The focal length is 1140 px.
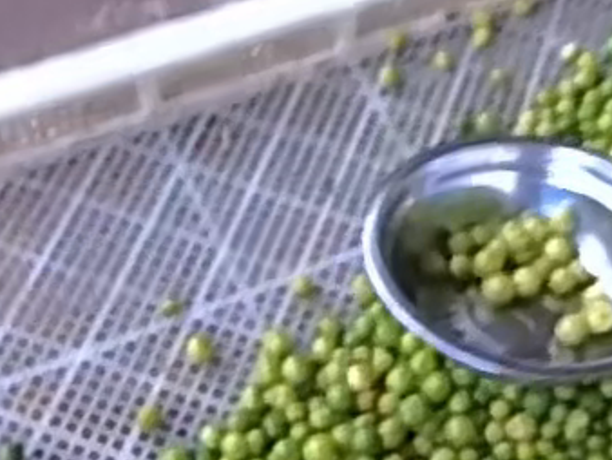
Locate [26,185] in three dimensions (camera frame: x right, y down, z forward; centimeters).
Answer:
(-14.9, -2.3, 61.5)

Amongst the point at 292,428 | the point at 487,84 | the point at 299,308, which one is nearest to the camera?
the point at 292,428

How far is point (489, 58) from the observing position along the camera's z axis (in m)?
0.68

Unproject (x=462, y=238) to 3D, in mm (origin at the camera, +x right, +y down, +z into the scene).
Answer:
(79, 4, 575)

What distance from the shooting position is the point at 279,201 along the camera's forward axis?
0.62 m

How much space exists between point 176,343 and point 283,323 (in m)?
0.06

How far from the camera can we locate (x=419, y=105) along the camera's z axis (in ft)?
2.15

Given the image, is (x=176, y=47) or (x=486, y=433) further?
(x=176, y=47)

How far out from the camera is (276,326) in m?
0.57

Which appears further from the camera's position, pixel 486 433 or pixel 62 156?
pixel 62 156

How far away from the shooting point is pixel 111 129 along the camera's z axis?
2.082 feet

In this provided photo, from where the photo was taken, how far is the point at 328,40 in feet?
2.19

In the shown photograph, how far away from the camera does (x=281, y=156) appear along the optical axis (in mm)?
635

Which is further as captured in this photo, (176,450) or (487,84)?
(487,84)

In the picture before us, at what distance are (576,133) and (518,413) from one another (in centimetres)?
17.7

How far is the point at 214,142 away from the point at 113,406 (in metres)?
0.17

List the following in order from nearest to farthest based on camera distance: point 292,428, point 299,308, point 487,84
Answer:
point 292,428 < point 299,308 < point 487,84

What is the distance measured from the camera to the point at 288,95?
654 millimetres

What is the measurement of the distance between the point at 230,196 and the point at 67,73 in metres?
0.11

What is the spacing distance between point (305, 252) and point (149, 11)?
623 millimetres

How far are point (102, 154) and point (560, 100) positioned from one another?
25.8 centimetres

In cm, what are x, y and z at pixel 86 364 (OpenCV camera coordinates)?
(-10.8, 6.6, 55.9)

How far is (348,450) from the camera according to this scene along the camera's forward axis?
0.52 m
